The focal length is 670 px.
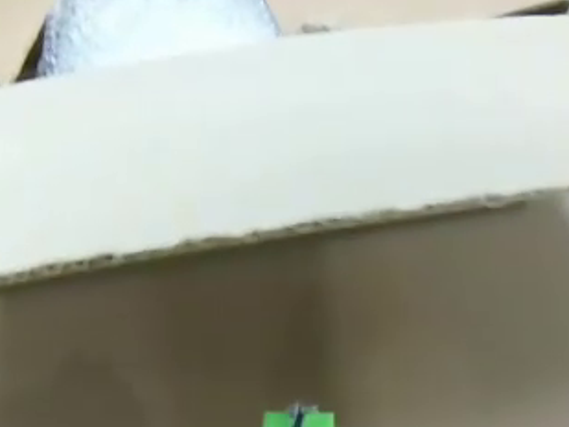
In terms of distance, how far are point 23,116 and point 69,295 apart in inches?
4.53

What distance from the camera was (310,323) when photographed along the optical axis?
0.878 feet

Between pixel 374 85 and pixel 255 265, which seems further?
pixel 255 265

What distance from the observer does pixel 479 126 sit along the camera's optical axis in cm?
16.2

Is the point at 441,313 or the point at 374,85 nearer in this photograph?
the point at 374,85

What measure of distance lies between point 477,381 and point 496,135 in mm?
118

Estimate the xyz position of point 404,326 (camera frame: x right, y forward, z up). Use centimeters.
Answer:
(4.9, 26.2, -4.6)

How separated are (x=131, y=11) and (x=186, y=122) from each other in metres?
0.179

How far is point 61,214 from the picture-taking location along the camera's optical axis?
0.474ft

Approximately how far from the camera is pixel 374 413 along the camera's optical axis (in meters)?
0.232

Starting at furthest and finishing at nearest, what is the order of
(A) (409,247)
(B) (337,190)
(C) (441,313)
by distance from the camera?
(A) (409,247), (C) (441,313), (B) (337,190)

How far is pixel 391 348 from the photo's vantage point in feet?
0.833

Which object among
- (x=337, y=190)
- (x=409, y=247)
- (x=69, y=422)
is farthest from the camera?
(x=409, y=247)

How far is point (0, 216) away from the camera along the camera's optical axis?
0.146 metres

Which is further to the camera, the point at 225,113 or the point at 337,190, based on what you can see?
the point at 225,113

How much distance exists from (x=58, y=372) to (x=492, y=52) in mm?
206

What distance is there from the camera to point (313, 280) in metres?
0.286

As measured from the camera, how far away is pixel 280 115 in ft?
0.579

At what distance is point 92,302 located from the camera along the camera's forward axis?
0.284 metres

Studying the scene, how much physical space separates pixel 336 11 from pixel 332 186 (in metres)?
0.160

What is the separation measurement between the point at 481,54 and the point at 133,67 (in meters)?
0.119

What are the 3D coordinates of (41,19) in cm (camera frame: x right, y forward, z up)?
(-11.8, 29.8, 9.7)

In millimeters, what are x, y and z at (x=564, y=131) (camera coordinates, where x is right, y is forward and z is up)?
(71, 157, 22)
